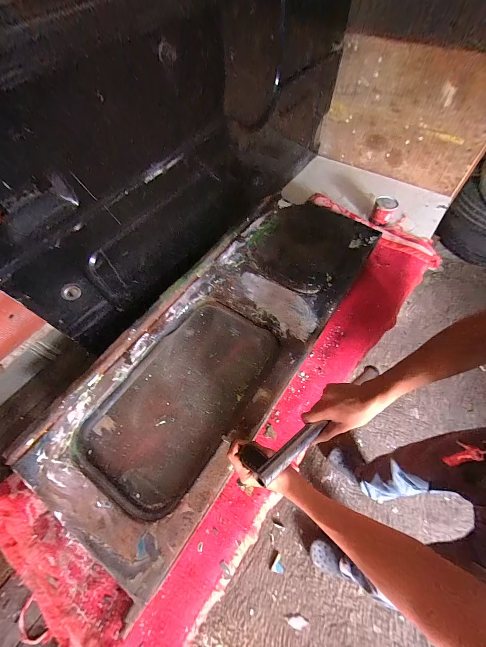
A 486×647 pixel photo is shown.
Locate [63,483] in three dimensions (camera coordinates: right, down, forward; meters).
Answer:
(-0.334, 0.302, 0.474)

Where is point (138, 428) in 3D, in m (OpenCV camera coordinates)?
(-0.221, 0.226, 0.541)

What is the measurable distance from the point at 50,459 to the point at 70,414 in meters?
0.08

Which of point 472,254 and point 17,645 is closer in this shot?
point 17,645

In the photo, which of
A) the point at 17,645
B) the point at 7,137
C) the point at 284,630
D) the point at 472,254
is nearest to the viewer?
the point at 7,137

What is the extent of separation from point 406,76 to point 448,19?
15.9cm

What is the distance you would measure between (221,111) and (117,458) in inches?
32.53

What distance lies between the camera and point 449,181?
92.0 centimetres

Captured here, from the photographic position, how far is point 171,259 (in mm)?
709

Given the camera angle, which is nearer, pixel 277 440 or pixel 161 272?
pixel 277 440

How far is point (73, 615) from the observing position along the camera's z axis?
1.393ft

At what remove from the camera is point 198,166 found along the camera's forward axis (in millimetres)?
641

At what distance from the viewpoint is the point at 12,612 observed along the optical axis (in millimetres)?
447

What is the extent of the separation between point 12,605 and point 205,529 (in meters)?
0.37

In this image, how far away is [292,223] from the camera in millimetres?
807

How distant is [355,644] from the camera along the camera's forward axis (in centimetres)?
80.2

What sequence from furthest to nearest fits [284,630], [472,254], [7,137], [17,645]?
[472,254], [284,630], [17,645], [7,137]

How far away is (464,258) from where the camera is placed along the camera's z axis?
1532mm

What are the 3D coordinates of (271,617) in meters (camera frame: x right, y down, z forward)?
(0.103, 1.051, 0.854)

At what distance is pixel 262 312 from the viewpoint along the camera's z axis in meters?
0.65

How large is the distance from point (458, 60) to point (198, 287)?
89.2 cm

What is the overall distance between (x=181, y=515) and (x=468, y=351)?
57.0 centimetres
